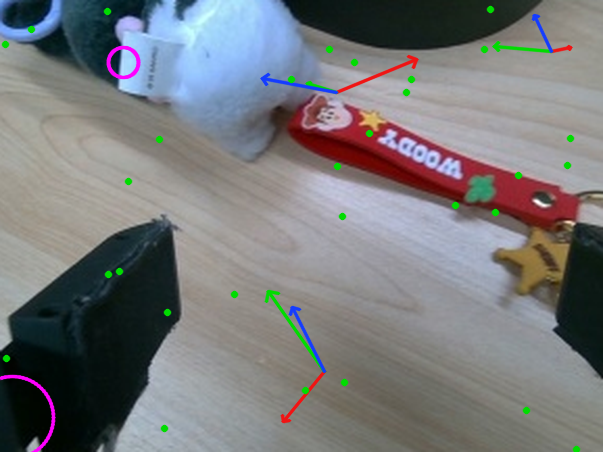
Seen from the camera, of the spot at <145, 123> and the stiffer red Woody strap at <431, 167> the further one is the spot at <145, 123>.
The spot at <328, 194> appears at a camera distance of one hundred seventy-four millimetres.
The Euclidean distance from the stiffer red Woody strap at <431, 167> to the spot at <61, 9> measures one hundred forty-seven millimetres.
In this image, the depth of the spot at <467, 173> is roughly one hundred sixty-two millimetres.
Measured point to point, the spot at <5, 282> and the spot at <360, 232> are one hundred thirty-four millimetres apart.
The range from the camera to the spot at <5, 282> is one hundred seventy-six millimetres.
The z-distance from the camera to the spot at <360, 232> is one hundred sixty-seven millimetres.
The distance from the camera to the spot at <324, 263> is one hundred sixty-four millimetres.
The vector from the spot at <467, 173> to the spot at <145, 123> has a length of one hundred thirty-three millimetres.
